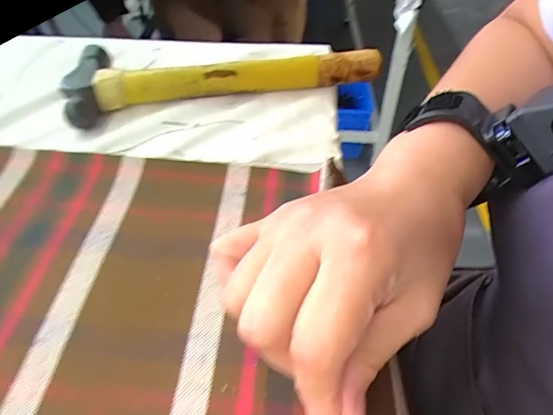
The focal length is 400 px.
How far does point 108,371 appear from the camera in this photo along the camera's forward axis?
0.589 ft

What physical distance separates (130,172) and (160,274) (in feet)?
0.267

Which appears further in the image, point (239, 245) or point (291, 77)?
point (291, 77)

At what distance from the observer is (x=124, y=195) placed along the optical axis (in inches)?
9.95

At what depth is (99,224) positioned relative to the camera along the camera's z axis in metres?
0.237

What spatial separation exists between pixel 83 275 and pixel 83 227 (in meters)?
0.040

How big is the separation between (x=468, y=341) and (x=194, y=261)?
0.596 feet

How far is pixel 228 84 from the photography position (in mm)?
343

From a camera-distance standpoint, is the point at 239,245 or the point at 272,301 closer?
the point at 272,301

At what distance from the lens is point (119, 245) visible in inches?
8.93

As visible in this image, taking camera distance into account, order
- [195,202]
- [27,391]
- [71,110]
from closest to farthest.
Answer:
[27,391] < [195,202] < [71,110]

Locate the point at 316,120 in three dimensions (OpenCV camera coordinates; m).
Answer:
(0.032, -0.071, 0.330)

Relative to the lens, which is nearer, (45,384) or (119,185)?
(45,384)

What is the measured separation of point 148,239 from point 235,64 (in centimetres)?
18.2

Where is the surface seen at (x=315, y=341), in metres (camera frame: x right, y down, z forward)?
(0.013, 0.046, 0.137)

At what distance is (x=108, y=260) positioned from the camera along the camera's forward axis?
0.218 metres

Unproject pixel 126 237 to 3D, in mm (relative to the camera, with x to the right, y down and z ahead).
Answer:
(-86, 17, 232)

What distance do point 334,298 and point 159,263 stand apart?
119mm

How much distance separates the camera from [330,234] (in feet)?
0.484

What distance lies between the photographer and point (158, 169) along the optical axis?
0.266 meters

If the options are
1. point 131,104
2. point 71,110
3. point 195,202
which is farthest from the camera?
point 131,104

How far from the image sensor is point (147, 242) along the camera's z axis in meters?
0.231
